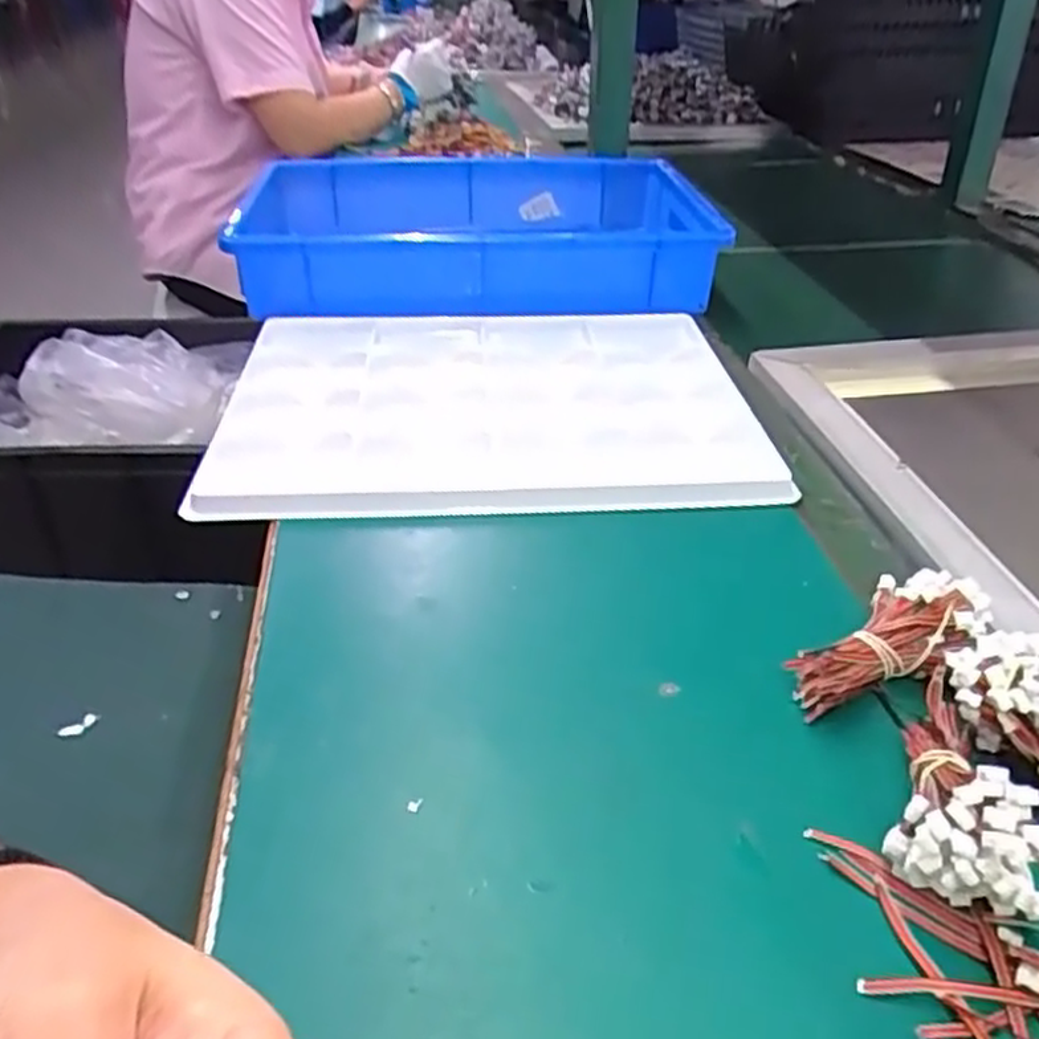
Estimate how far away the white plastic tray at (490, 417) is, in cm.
63.1
